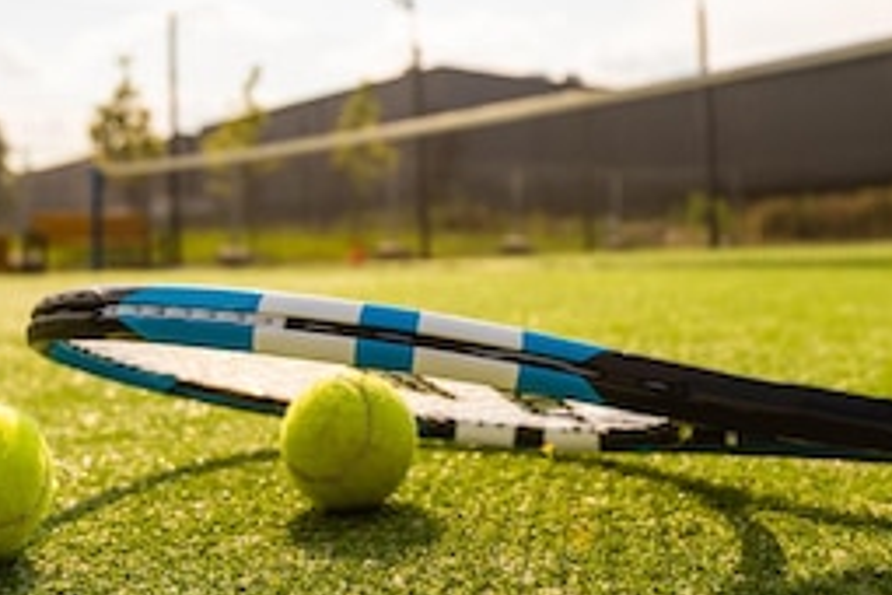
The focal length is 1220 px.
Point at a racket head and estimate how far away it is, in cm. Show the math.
Pixel: (358, 337)
Endpoints: (36, 309), (813, 449)
Size in pixels = √((813 - 36)² + (449 - 309)²) = 790 px
Actual size ≈ 30.4 cm
Distance from the camera = focal length × actual size / size in pixels = 1220 × 30.4 / 790 = 46.9 cm
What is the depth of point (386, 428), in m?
0.55
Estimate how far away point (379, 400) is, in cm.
54.8
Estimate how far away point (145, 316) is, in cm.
47.4
